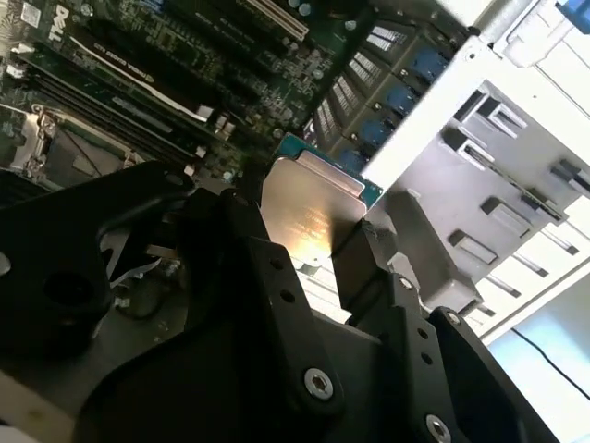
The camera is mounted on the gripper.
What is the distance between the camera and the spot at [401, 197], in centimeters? It's roughly 36.3 cm from the lens.
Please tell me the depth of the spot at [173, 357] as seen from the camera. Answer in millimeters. Its depth is about 65 mm.
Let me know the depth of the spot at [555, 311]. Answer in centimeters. Around 47.8 cm.
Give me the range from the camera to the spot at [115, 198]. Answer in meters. It's roughly 0.089 m from the lens.
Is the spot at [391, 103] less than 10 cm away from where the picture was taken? No
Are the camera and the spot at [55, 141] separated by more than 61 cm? No
